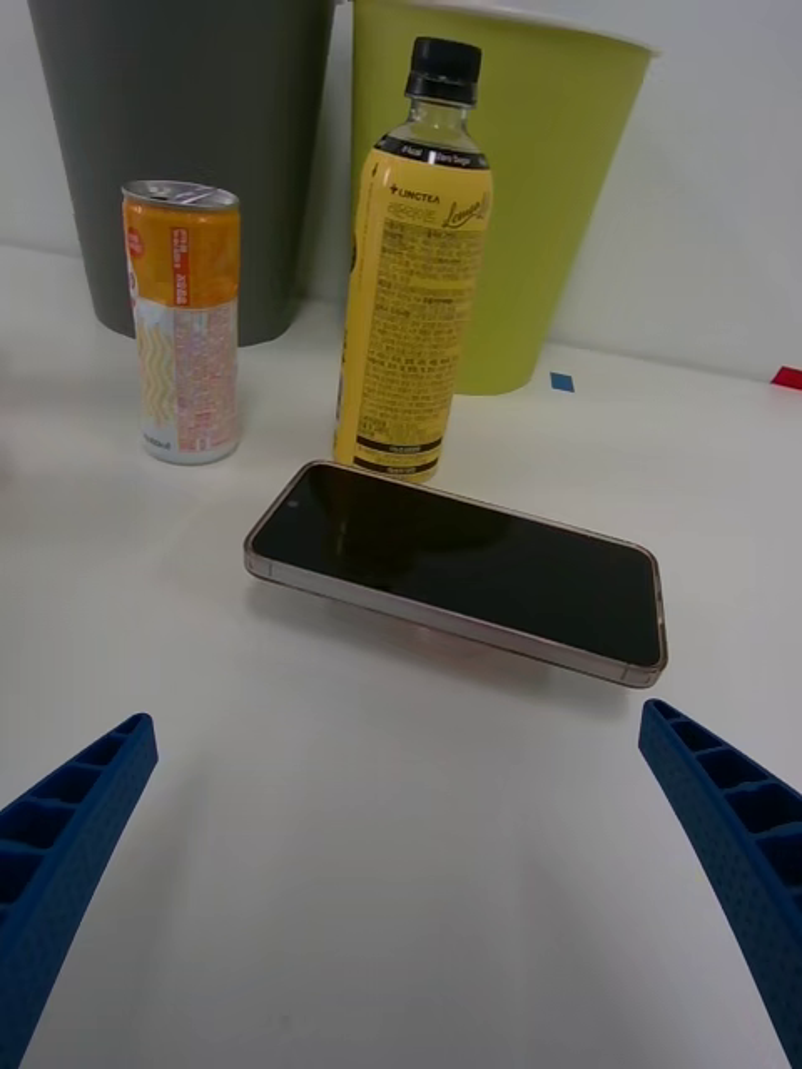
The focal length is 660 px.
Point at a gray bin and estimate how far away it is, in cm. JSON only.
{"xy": [186, 102], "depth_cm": 39.3}
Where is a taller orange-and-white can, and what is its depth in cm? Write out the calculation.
Position in the image: (182, 318)
Edge pixels: (181, 182), (181, 465)
Size in pixels = 465 − 182 = 283 px
Real size ≈ 13.9 cm
Depth = focal length × real size / size in pixels = 660 × 13.9 / 283 = 32.4 cm
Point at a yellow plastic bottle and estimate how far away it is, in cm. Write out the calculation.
Position in the image: (415, 276)
Edge pixels: (354, 251), (479, 268)
Size in pixels = √((479 − 354)² + (268 − 251)²) = 126 px
Real size ≈ 6.0 cm
Depth = focal length × real size / size in pixels = 660 × 6.0 / 126 = 31.4 cm
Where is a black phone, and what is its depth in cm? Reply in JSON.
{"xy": [456, 563], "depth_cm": 26.1}
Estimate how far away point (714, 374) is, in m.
0.63
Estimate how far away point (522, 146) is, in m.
0.40
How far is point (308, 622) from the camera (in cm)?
27.6
